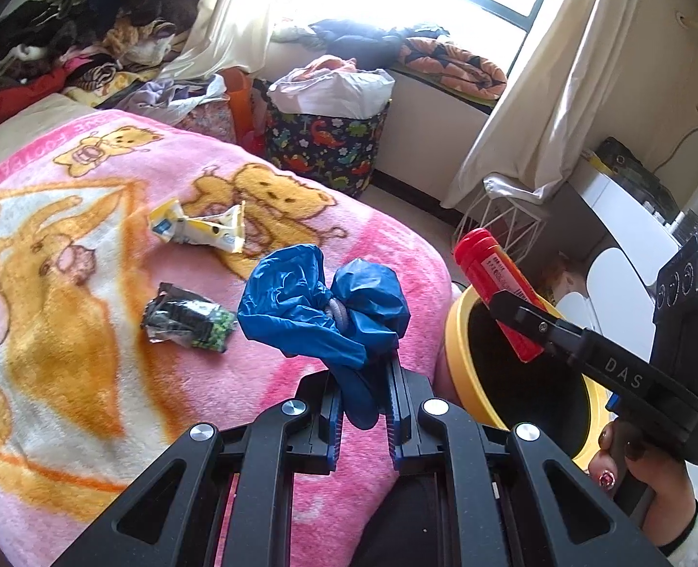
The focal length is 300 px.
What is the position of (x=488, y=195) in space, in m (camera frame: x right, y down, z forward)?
(0.626, -0.395, 1.197)

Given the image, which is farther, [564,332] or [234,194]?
[234,194]

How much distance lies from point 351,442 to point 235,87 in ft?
5.362

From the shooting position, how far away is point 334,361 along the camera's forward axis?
0.089 metres

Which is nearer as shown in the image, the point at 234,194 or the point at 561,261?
the point at 234,194

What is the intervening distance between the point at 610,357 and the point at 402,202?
5.142 ft

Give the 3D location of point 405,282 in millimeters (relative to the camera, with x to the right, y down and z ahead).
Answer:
(67, -2, 346)

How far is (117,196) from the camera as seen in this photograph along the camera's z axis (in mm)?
295

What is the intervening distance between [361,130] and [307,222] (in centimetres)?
89.1

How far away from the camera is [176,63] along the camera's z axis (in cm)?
103.7

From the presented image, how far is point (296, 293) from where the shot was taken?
3.86 inches

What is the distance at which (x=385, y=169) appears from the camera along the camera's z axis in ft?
5.001

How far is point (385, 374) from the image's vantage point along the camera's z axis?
9.6 cm

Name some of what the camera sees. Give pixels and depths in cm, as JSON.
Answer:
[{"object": "crumpled blue bag", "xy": [313, 307], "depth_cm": 10.0}, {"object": "pink blanket", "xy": [119, 384], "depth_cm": 16.1}]

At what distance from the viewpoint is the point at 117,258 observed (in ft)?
0.755

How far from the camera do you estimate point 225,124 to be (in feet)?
4.033

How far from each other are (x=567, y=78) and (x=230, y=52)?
165.0cm
